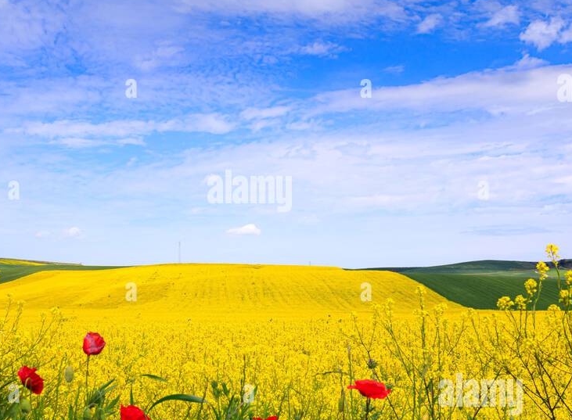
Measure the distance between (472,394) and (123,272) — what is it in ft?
148

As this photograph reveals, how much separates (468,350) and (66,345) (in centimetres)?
824

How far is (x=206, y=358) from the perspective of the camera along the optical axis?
913cm

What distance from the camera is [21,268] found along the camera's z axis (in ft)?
208

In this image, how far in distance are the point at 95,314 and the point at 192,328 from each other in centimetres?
1012

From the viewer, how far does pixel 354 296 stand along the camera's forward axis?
117 feet

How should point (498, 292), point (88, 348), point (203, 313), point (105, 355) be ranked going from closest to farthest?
point (88, 348) < point (105, 355) < point (203, 313) < point (498, 292)

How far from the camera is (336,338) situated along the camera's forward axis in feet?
44.0

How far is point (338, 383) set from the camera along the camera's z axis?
6.53 m

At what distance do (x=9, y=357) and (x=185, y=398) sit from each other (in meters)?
4.14

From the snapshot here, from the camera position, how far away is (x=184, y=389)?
6.91m

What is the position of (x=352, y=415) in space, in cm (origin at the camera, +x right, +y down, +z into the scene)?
(38, 120, 337)

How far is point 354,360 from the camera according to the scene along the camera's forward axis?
1086 centimetres

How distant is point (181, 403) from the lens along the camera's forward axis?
5679 millimetres

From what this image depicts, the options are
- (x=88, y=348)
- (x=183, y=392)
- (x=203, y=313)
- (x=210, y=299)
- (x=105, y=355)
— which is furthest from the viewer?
(x=210, y=299)

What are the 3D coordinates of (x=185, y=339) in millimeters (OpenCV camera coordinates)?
(-2170, 2776, 12226)

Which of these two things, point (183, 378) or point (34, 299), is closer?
point (183, 378)

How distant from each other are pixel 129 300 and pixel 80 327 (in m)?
16.7

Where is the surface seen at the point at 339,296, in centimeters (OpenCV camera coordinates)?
(319, 531, 3560)

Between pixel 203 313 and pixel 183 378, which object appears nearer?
pixel 183 378

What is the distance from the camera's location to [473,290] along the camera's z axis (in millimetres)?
42750

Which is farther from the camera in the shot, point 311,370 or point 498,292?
point 498,292

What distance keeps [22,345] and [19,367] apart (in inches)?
78.2
